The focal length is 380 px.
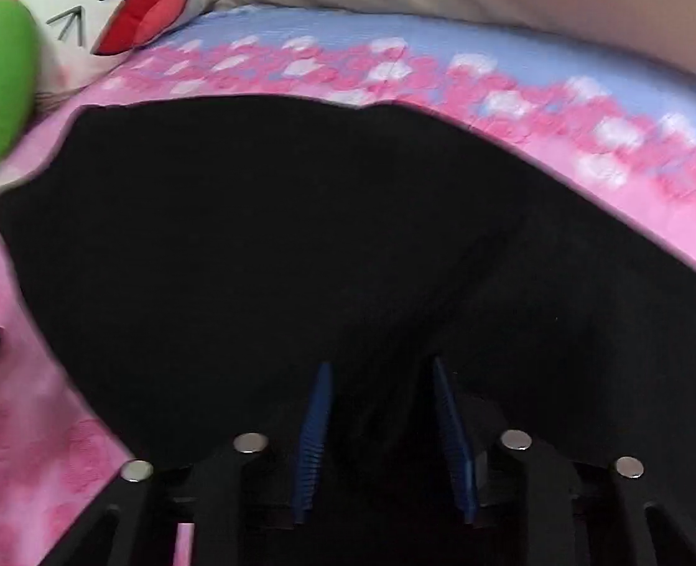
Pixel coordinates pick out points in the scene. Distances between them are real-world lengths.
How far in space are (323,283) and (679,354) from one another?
158mm

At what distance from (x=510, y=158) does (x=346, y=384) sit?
0.14m

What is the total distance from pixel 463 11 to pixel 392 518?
1.444 feet

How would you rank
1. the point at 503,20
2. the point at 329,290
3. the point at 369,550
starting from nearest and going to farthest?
the point at 369,550
the point at 329,290
the point at 503,20

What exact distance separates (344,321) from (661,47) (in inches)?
14.04

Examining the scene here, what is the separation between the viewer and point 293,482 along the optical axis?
68mm

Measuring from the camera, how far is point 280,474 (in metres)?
0.07

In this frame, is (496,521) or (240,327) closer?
(496,521)

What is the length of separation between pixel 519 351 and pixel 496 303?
21 mm

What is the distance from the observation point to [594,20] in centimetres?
22.8

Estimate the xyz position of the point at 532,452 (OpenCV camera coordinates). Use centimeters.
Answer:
(3.7, 3.5, 6.6)

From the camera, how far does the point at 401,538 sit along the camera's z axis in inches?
4.01

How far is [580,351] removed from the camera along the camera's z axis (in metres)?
0.12

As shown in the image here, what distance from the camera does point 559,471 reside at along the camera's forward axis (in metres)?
0.06

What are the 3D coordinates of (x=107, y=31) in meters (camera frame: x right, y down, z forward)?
(-0.381, -0.378, 0.406)

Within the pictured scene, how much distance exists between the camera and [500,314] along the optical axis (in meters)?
0.14

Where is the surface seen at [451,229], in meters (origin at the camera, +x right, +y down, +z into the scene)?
(0.044, -0.023, 0.158)

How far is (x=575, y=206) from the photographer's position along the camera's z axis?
0.515ft

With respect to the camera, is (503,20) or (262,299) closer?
(262,299)

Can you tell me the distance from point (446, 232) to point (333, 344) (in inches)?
2.63

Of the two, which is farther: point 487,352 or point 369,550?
point 487,352

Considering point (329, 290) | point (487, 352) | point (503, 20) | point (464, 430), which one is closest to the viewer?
point (464, 430)

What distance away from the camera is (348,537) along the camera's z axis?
0.341 feet
